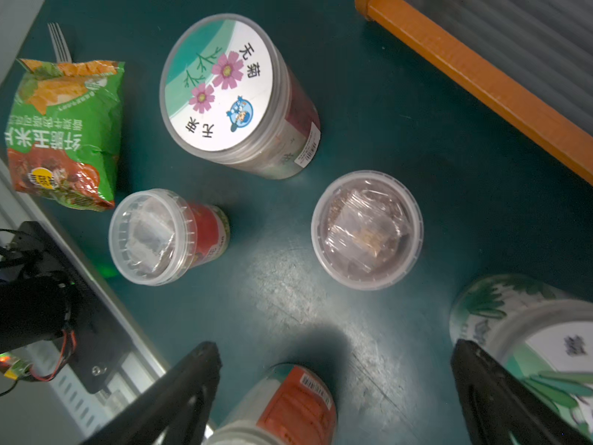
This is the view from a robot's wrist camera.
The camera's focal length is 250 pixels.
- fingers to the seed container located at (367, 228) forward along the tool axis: 0.08 meters
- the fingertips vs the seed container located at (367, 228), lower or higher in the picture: lower
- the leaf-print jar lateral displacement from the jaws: 0.10 meters to the right
